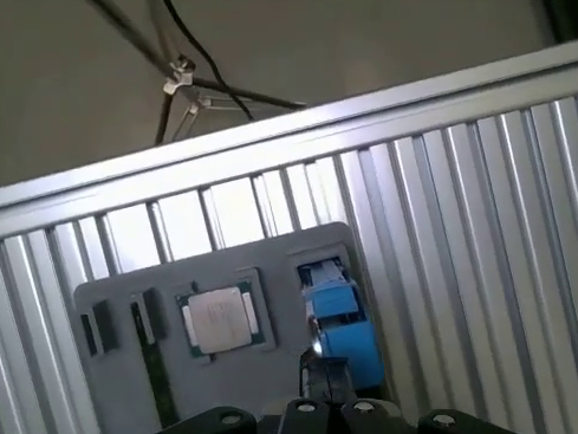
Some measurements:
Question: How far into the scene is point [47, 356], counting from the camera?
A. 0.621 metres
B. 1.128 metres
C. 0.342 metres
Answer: C

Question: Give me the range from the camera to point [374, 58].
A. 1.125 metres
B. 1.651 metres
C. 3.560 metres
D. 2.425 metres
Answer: A

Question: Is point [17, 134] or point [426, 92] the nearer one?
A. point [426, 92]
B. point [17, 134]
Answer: A

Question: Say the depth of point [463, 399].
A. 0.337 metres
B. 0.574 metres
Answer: A

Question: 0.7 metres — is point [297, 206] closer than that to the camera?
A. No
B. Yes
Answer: B

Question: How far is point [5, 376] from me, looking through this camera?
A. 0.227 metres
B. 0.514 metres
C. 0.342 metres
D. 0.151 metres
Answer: C

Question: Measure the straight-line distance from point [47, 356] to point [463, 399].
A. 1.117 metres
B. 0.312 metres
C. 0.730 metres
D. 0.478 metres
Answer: B

